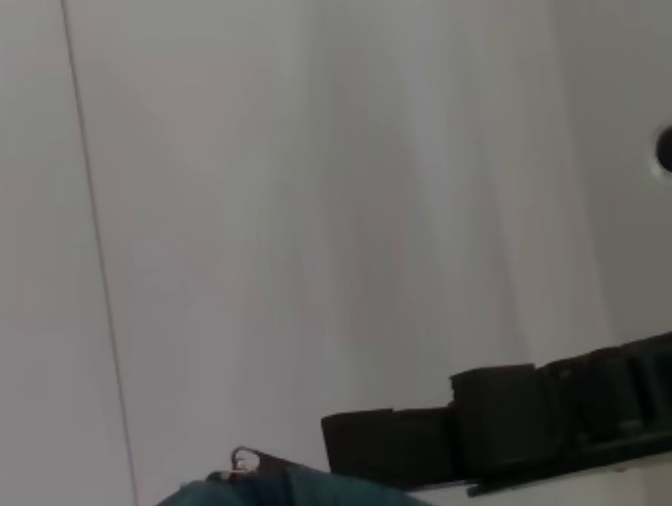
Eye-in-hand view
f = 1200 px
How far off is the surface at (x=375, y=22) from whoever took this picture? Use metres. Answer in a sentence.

The distance from the camera to the surface at (x=375, y=22) is 1.11 m.

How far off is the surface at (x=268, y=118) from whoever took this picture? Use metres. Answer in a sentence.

The distance from the camera to the surface at (x=268, y=118) is 0.88 m.

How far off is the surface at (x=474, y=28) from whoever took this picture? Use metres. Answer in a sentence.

The distance from the camera to the surface at (x=474, y=28) is 1.37 m.

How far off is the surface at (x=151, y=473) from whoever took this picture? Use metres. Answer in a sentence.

The distance from the camera to the surface at (x=151, y=473) is 0.69 m.

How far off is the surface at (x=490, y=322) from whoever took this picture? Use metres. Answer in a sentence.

The distance from the camera to the surface at (x=490, y=322) is 1.23 m.

